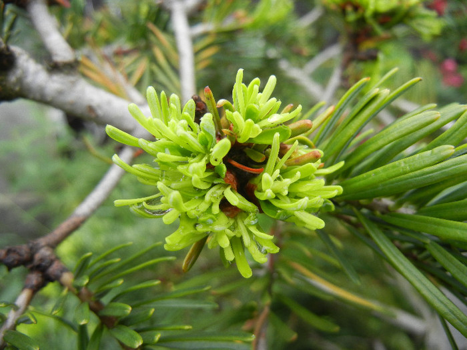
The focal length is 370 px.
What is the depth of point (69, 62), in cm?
10.8
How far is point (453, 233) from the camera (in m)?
0.065
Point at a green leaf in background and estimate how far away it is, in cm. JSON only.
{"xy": [309, 315], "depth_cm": 10.6}
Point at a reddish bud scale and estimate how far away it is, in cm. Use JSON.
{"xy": [245, 167], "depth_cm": 7.0}
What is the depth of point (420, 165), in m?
0.066
